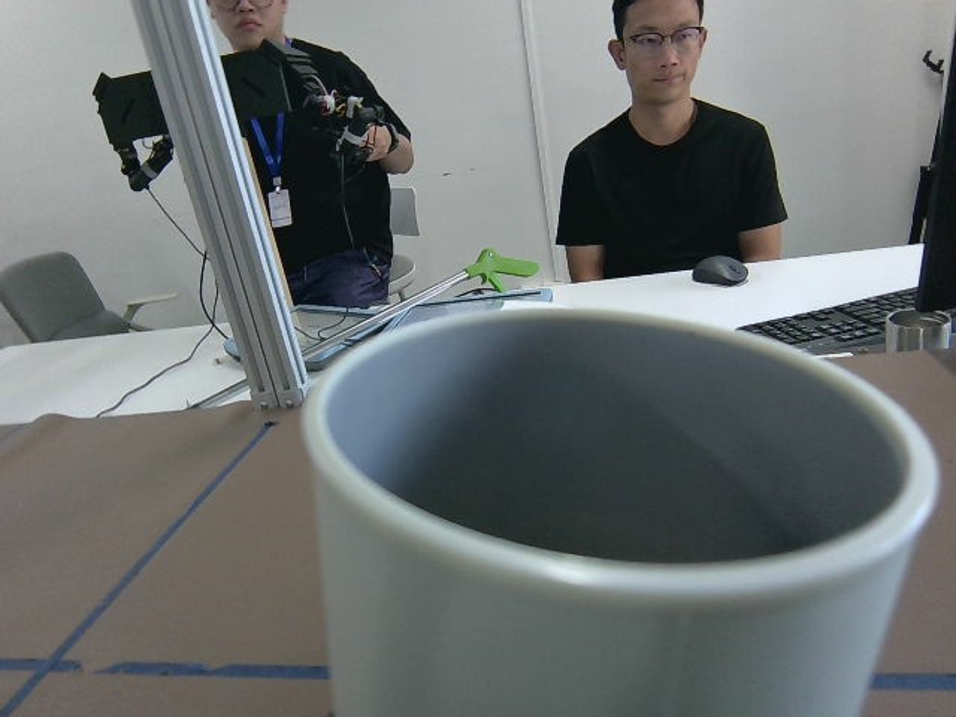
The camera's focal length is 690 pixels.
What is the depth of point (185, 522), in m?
0.622
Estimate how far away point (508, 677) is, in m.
0.086
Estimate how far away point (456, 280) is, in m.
1.304
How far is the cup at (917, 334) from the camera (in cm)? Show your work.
True size ~ 3.9 cm
Edge pixels: (917, 311), (917, 348)
Size in the image = 348 - 311 = 37 px
Distance = focal length * true size / size in the image = 690 * 3.9 / 37 = 72.7 cm
